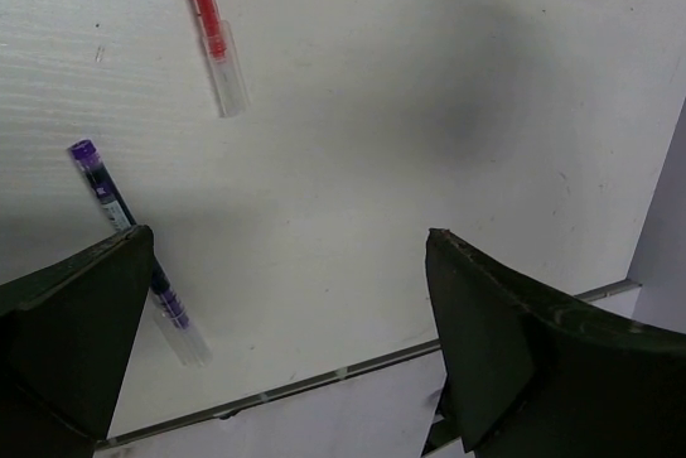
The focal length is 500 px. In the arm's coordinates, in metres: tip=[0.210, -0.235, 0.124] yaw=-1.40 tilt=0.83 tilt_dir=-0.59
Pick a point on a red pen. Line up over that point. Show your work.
Red pen: at (217, 38)
Where the gripper would land: (153, 158)
Offset right in the picture ~ 0.033 m
Offset up in the picture ~ 0.054 m
Picture right, in the arm's axes = (cos(yaw), sin(yaw)) = (cos(-1.40), sin(-1.40)) = (0.170, -0.985)
Picture up, in the arm's axes = (-sin(yaw), cos(yaw)) = (0.985, 0.170)
Move = offset right * picture right + offset up * picture up = 0.033 * (0.170, -0.985) + 0.054 * (0.985, 0.170) = (0.059, -0.023) m
Goal = tip + move = (0.210, -0.235) + (0.059, -0.023) = (0.269, -0.258) m
Distance to move = sqrt(0.059**2 + (-0.023)**2) = 0.063 m
Lined up before moving (within 0.02 m)? 0.063 >= 0.02, so no
